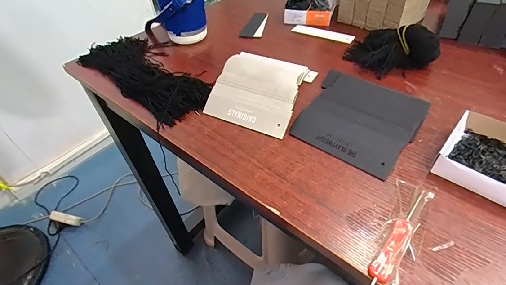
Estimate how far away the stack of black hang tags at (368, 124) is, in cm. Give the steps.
Opposite edges: (317, 96), (411, 141)
Actual size ≈ 13.4 cm
Size in the image = √((411 − 317)² + (141 − 96)²) = 104 px
Focal length ≈ 290 px
Depth = focal length × actual size / size in the image = 290 × 13.4 / 104 = 37.4 cm
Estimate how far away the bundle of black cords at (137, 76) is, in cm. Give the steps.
Opposite edges: (97, 44), (196, 110)
Actual size ≈ 20.3 cm
Size in the image = √((196 − 97)² + (110 − 44)²) = 119 px
Depth = focal length × actual size / size in the image = 290 × 20.3 / 119 = 49.5 cm
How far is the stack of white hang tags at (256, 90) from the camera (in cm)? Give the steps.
Opposite edges: (218, 77), (294, 103)
Actual size ≈ 12.1 cm
Size in the image = √((294 − 218)² + (103 − 77)²) = 80 px
Depth = focal length × actual size / size in the image = 290 × 12.1 / 80 = 43.9 cm
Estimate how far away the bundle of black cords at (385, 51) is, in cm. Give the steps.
Opposite edges: (343, 59), (438, 38)
Actual size ≈ 16.1 cm
Size in the image = √((438 − 343)² + (59 − 38)²) = 97 px
Depth = focal length × actual size / size in the image = 290 × 16.1 / 97 = 48.1 cm
